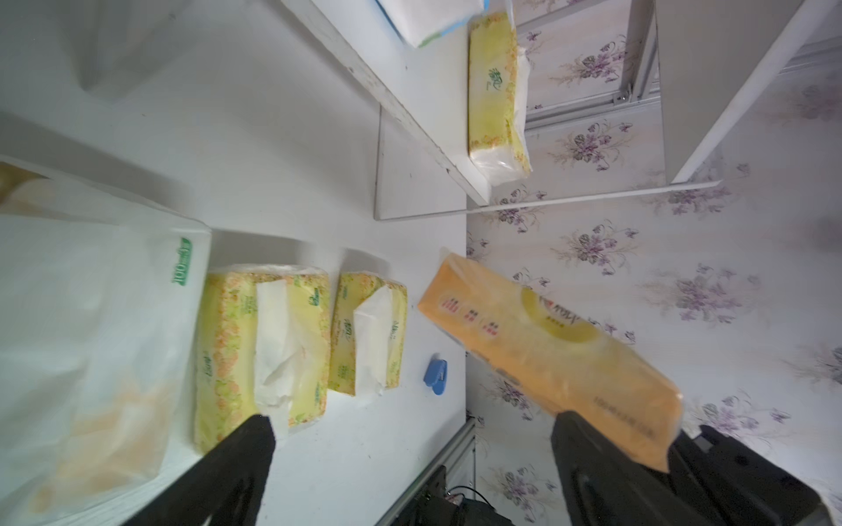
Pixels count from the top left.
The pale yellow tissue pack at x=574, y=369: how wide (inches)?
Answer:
1.7
